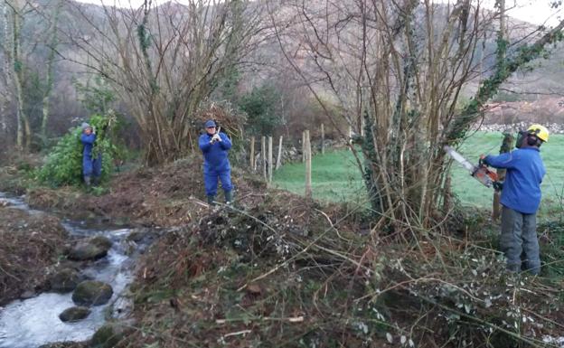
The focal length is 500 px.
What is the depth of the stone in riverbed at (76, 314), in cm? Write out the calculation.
Edge pixels: (59, 318), (89, 309)
Physical span: about 37.5 cm
Span in the image = sqrt((89 - 59)^2 + (318 - 309)^2) = 31 px
Distance from the camera = focal length * physical span / span in the image = 500 * 37.5 / 31 = 604.8 cm
